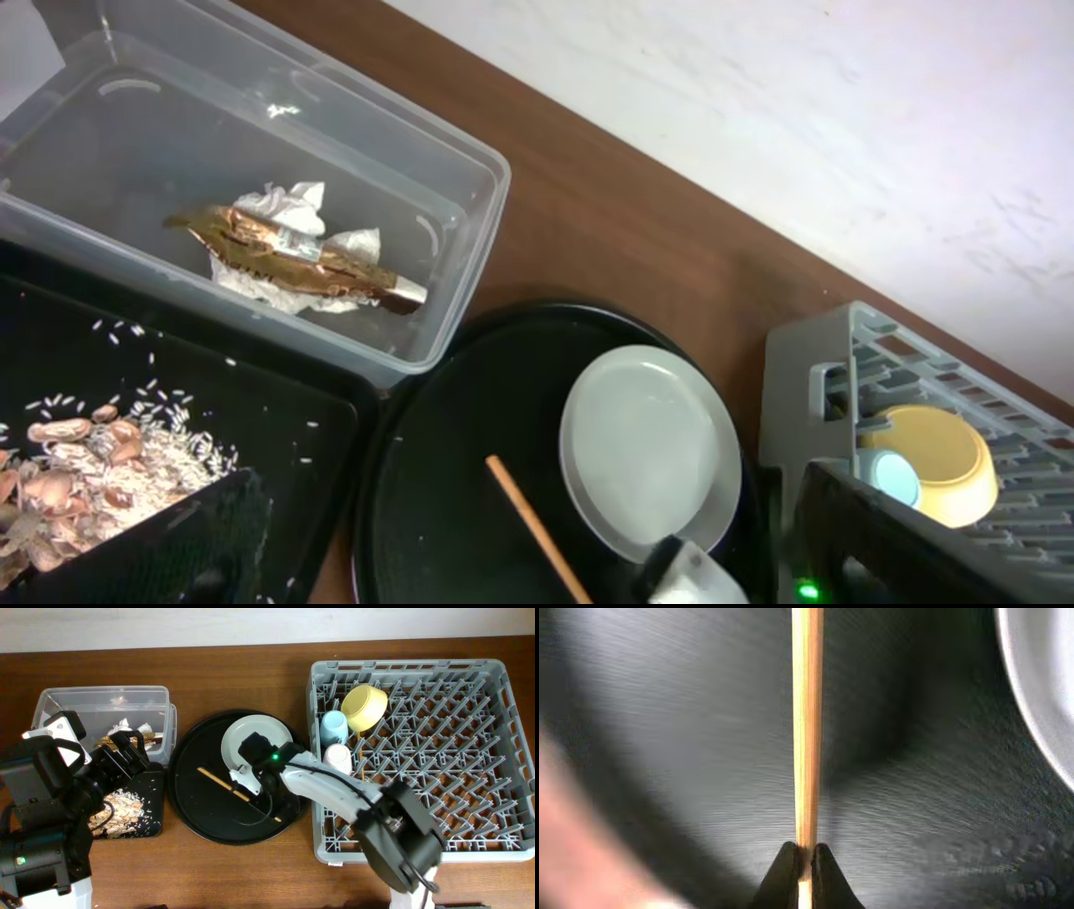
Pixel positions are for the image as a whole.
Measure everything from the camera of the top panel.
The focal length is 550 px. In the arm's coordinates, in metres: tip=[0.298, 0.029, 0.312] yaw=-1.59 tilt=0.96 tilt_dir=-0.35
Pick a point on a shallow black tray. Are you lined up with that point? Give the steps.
Shallow black tray: at (287, 418)
Where the gripper would land, going straight down: (336, 535)
Gap right in the image ≈ -0.043 m
Gap up in the image ≈ 0.075 m
Image right, in the arm's axes = (cos(yaw), sin(yaw)) = (cos(-1.59), sin(-1.59)) = (-0.019, -1.000)
Image up, in the arm's axes = (-sin(yaw), cos(yaw)) = (1.000, -0.019)
Move = gap right * image right + gap up * image up = -0.043 * (-0.019, -1.000) + 0.075 * (1.000, -0.019) = (0.076, 0.042) m
Goal = tip + move = (0.298, 0.029) + (0.076, 0.042) = (0.374, 0.071) m
Distance to move = sqrt(0.076^2 + 0.042^2) = 0.087 m
Lined up (within 0.02 m)? 0.087 >= 0.02, so no
